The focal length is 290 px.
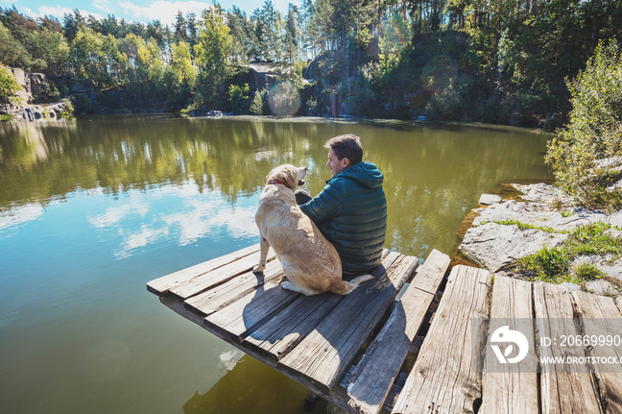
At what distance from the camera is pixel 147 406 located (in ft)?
10.8

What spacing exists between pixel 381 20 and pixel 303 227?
64723 mm

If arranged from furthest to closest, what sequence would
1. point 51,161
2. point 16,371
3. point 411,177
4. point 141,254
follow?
point 51,161
point 411,177
point 141,254
point 16,371

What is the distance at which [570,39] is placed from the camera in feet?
91.4

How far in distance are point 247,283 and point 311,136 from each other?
68.0 ft

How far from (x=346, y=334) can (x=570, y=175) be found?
814cm

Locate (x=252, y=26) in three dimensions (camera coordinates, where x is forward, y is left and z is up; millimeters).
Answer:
(75913, 15012, 46970)

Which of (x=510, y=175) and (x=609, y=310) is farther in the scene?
(x=510, y=175)

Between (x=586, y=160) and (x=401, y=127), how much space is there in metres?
23.2

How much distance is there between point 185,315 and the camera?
332 centimetres

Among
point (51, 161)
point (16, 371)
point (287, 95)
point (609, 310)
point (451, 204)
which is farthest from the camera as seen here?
point (287, 95)

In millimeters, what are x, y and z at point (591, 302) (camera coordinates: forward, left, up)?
(2738, -2712, -916)

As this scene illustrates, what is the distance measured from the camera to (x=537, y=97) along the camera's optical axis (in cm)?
2848

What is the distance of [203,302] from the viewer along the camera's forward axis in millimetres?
3121

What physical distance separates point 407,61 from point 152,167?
141 feet

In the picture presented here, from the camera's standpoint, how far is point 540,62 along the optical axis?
2900cm

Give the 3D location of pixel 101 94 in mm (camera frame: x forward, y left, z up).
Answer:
(71676, 50494, 27125)

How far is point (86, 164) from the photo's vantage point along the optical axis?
47.8 feet

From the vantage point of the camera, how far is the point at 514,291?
9.79 feet

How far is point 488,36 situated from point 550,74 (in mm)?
12557

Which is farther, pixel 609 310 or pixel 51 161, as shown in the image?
pixel 51 161

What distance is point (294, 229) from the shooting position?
2.90 meters
